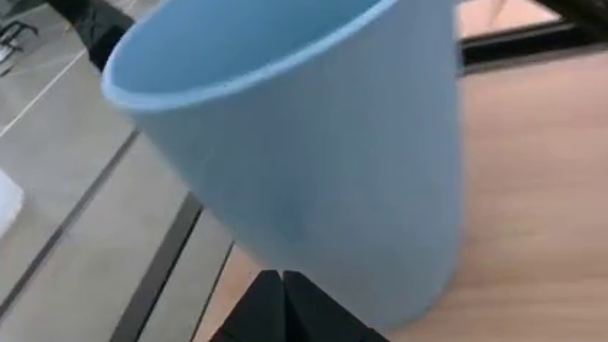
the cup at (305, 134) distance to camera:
8.9cm
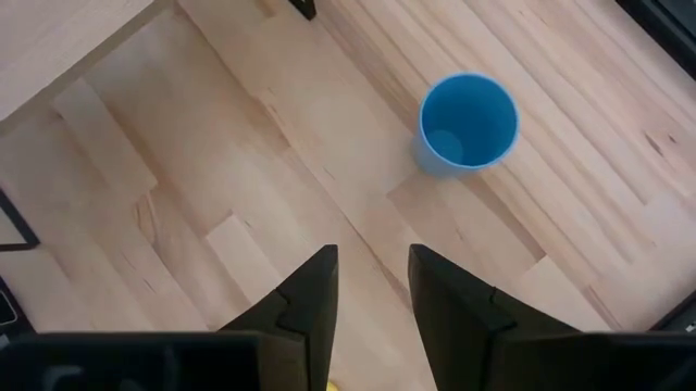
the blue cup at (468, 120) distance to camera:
34.2cm
